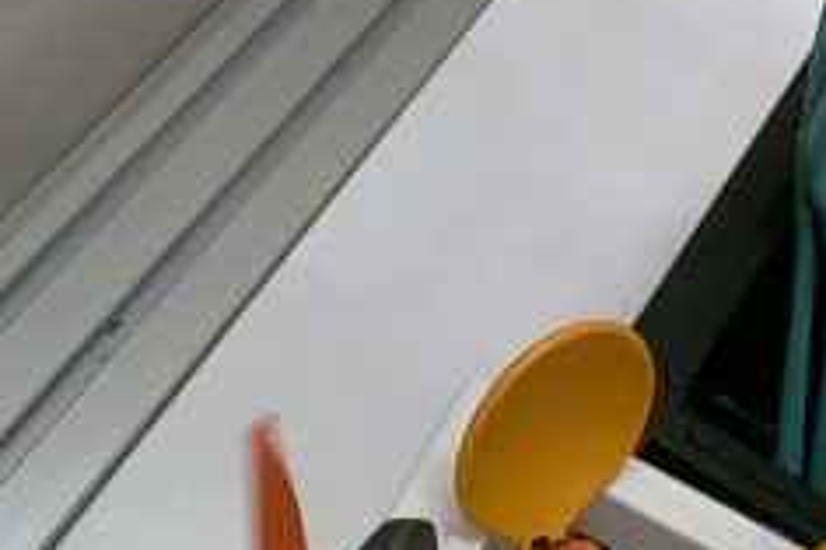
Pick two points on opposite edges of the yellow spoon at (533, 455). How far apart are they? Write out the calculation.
Physical size ≈ 4.2 cm
Edge pixels: (476, 526), (633, 333)
Apparent size = √((633 - 476)² + (526 - 333)²) = 249 px
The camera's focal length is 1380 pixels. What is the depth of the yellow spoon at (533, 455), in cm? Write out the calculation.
Depth = focal length · physical size / apparent size = 1380 · 4.2 / 249 = 23.3 cm
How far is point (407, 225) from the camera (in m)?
0.44
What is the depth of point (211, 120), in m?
0.46
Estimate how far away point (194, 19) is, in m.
0.50
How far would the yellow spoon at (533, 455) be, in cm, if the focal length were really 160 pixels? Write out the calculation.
Depth = focal length · physical size / apparent size = 160 · 4.2 / 249 = 2.7 cm
